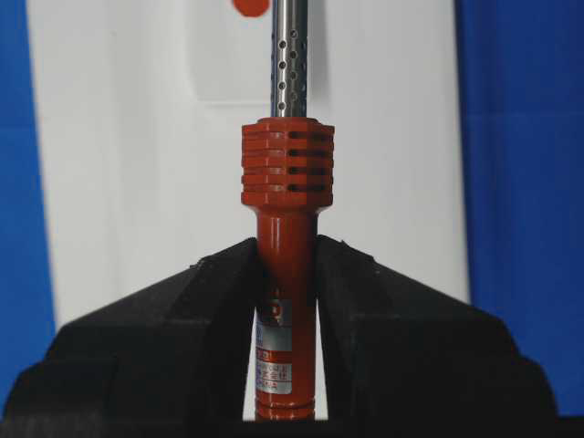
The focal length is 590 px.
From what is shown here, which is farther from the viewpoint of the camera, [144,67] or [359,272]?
[144,67]

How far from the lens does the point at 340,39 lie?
326 mm

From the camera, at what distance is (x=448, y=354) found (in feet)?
0.252

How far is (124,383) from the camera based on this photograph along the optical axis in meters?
0.071

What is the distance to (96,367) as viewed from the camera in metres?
0.072

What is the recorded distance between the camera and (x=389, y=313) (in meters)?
0.088

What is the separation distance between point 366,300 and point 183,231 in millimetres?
236

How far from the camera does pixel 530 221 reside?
0.348 m

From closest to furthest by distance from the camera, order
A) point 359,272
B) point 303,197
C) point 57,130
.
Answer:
point 359,272 → point 303,197 → point 57,130

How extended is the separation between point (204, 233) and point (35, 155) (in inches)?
3.89

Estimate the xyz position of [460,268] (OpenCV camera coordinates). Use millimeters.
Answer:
(98, 24, 338)

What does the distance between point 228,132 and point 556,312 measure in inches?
8.59

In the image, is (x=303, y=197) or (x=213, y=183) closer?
(x=303, y=197)

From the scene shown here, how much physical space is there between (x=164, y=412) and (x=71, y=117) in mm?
276

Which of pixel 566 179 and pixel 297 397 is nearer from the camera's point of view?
pixel 297 397

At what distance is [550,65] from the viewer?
1.133ft

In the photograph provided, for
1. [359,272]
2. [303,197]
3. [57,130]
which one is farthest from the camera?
[57,130]

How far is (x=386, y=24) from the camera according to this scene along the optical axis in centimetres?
32.9

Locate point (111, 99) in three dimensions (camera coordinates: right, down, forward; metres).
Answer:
(-0.093, -0.067, 0.313)

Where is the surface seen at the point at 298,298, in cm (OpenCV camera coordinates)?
(0.3, 1.8, 15.2)

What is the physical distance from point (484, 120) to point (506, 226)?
63mm

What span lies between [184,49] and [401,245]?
0.523 feet

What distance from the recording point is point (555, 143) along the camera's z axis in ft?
1.139
